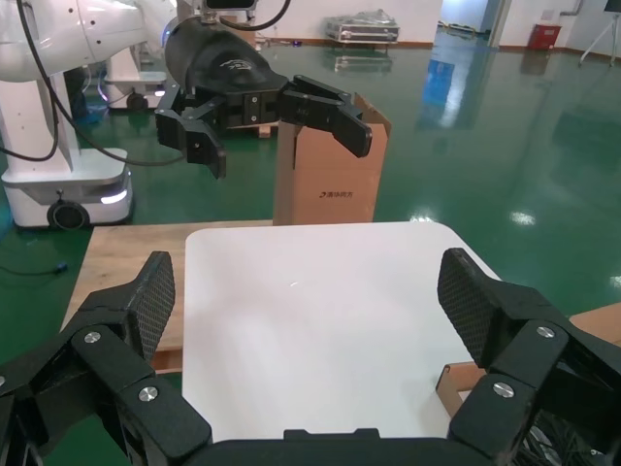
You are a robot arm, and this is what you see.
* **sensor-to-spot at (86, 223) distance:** 1.97 m
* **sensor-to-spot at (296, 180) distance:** 1.23 m
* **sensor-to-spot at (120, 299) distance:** 0.11 m
